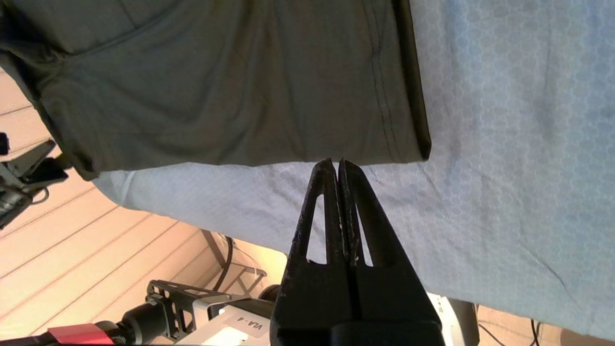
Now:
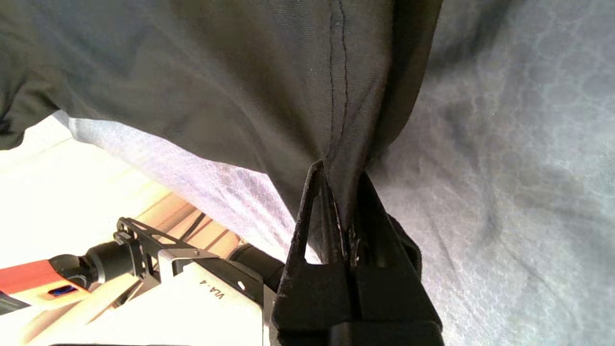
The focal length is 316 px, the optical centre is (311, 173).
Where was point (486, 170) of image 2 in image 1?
[442, 111]
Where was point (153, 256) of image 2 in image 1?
[187, 310]
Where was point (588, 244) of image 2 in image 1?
[506, 137]
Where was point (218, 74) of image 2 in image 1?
[272, 97]
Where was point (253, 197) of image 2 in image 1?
[294, 190]
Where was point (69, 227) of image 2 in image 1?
[88, 313]
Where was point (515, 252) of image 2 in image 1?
[473, 159]
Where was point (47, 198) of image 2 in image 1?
[68, 285]
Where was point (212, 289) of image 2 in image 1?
[250, 323]
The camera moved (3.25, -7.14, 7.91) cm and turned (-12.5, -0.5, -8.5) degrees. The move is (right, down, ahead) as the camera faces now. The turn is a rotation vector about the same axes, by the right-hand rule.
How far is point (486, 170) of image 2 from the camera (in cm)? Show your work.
In image 1: (442, 111)
Lens distortion: small
Corrected for the turn = (442, 111) rotated by (12.5, 0.5, 8.5) degrees = (467, 57)
Shift in y = 57 - 170 = -113 px
Pixels from centre = 57 - 173 = -116 px
Depth = (focal length * move down - pixels from centre * move ahead) / shift = (316 * (-7.14) - (-116) * 7.91) / (-113) = (-2256.24 - (-917.56)) / (-113) = -1338.68 / (-113) = 11.8 cm
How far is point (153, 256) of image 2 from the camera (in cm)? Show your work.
In image 1: (187, 310)
Lens distortion: small
Corrected for the turn = (187, 310) rotated by (12.5, 0.5, 8.5) degrees = (185, 216)
Shift in y = 216 - 256 = -40 px
Pixels from centre = 216 - 173 = 43 px
Depth = (focal length * move down - pixels from centre * move ahead) / shift = (316 * (-7.14) - 43 * 7.91) / (-40) = (-2256.24 - 340.13) / (-40) = -2596.37 / (-40) = 64.9 cm
